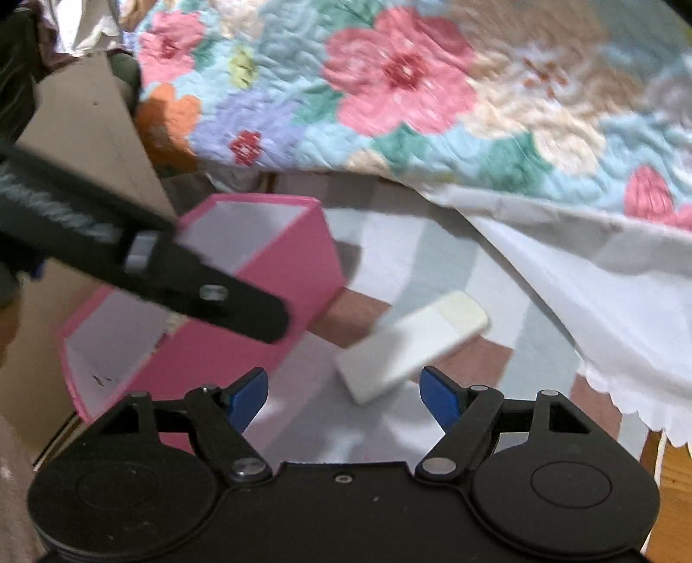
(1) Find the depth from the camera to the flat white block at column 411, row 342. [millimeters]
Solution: It's 268 mm away.
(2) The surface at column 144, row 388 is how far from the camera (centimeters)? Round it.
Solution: Estimated at 19 cm.
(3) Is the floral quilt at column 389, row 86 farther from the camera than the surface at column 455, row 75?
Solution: Yep.
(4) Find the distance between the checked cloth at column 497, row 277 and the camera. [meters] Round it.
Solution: The checked cloth at column 497, row 277 sits about 0.29 m away.
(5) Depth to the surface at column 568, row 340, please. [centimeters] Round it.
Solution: About 23 cm.
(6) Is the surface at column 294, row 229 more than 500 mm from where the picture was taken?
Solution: Nope.
